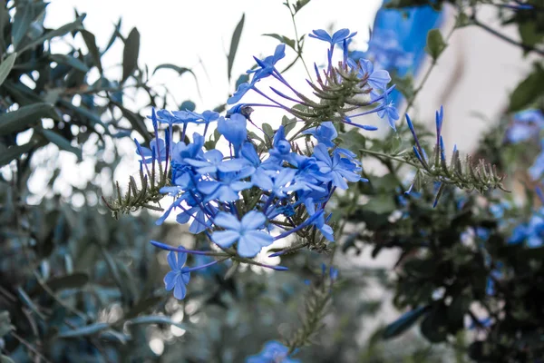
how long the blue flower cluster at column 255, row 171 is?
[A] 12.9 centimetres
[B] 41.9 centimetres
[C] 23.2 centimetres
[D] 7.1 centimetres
A
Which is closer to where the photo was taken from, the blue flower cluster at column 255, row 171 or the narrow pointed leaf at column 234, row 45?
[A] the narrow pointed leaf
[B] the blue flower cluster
B
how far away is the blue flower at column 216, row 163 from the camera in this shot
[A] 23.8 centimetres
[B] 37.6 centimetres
B
